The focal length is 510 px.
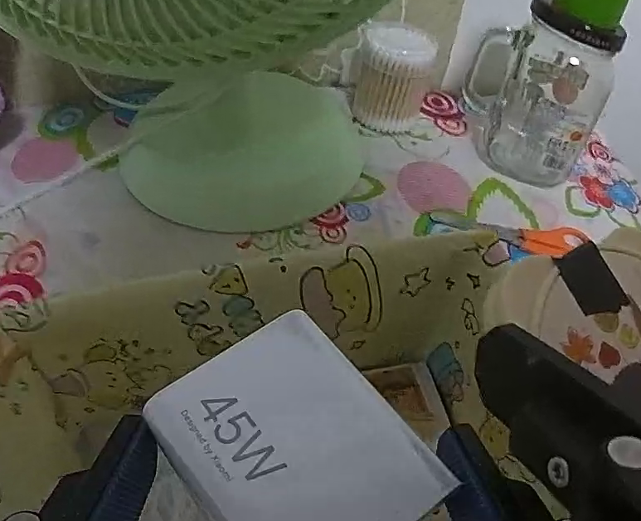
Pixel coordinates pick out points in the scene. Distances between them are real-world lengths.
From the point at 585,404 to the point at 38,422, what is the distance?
173 mm

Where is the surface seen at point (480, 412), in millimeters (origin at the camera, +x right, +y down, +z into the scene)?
(67, 62, 198)

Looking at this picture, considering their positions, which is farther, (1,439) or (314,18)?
(314,18)

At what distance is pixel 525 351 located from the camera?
0.288 feet

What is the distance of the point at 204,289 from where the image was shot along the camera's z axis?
166 millimetres

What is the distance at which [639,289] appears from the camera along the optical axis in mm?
113

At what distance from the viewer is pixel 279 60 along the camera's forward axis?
8.85 inches

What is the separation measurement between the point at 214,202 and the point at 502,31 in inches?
9.64

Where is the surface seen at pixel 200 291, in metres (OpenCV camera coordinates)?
(-0.040, 0.010, 0.166)

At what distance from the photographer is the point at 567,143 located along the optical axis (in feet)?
1.107

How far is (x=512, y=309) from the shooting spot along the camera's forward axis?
0.103m

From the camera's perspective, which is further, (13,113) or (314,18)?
(13,113)

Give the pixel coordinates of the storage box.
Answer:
[121, 326]

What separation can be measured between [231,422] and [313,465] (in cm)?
1.9

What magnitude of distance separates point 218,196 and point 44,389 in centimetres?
17.7

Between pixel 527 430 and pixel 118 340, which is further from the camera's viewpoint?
pixel 118 340

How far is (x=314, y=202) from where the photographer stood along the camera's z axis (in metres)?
0.328

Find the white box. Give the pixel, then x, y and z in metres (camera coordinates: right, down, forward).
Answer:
(303, 459), at (-0.003, 0.039, 0.096)

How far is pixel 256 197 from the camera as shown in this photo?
31.9 cm
